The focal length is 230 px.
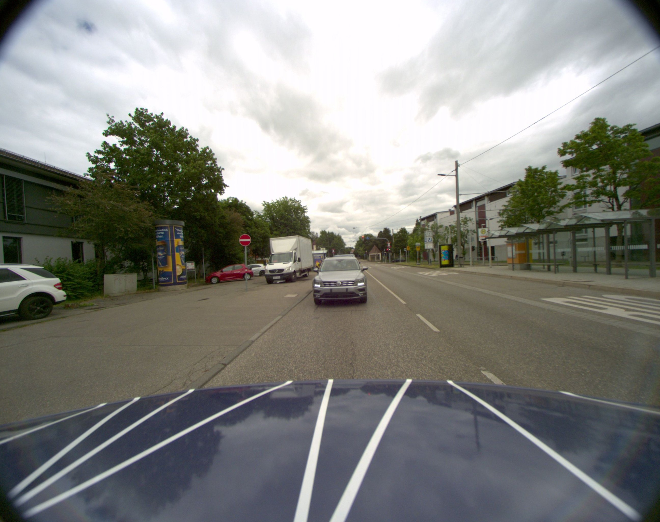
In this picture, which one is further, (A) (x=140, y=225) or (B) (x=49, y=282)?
(A) (x=140, y=225)

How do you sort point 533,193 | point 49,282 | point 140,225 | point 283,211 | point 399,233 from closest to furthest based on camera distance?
point 49,282 < point 140,225 < point 533,193 < point 283,211 < point 399,233

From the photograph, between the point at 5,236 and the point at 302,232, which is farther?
the point at 302,232

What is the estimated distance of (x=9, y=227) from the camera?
1238 centimetres

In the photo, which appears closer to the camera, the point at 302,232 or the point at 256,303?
the point at 256,303

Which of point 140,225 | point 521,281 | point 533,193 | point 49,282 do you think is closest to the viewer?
point 49,282

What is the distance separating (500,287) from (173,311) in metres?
13.9

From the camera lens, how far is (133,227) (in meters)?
12.2

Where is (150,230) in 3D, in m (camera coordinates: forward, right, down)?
(14.17, -11.07, -2.05)

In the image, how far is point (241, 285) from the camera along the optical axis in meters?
17.3

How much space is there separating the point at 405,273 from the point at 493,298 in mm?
14411

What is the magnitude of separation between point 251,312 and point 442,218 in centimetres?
5305

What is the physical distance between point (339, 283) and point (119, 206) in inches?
572

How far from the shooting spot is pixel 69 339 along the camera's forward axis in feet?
18.7

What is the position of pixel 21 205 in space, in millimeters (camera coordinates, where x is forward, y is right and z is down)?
(12970, -17361, -3225)

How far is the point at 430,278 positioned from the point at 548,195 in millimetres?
17672

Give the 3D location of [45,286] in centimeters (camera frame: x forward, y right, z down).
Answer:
(765, -942, 76)

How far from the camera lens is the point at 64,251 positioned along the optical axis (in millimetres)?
15040

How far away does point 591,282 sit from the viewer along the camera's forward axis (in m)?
9.56

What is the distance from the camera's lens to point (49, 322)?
295 inches

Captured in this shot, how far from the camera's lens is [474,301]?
26.9 feet

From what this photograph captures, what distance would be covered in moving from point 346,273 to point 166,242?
11.2 meters

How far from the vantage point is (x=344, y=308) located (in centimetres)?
778
